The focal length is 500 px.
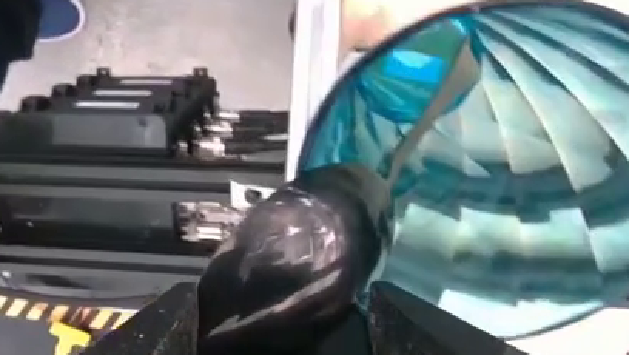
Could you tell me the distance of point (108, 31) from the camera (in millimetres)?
990

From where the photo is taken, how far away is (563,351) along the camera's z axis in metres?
0.298

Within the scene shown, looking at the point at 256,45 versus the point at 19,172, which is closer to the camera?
the point at 19,172

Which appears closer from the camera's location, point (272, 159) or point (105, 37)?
point (272, 159)

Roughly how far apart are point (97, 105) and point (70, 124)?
5.9 centimetres

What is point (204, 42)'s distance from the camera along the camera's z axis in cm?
100.0

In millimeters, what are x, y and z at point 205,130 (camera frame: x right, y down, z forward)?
(-79, -34, 359)

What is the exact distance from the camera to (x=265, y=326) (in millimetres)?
98

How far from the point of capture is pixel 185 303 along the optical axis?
88mm

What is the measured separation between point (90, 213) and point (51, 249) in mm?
31

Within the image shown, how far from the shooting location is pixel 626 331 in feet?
0.957

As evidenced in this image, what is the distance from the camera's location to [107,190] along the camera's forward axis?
0.259 m

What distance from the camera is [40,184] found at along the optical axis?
0.258m

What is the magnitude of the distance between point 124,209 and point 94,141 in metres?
0.042

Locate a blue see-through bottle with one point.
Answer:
(523, 165)

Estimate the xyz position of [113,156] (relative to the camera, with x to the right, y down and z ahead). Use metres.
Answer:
(-0.112, -0.012, 0.269)

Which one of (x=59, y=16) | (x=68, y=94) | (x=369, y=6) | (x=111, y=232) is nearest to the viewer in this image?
(x=369, y=6)

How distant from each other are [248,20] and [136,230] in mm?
777
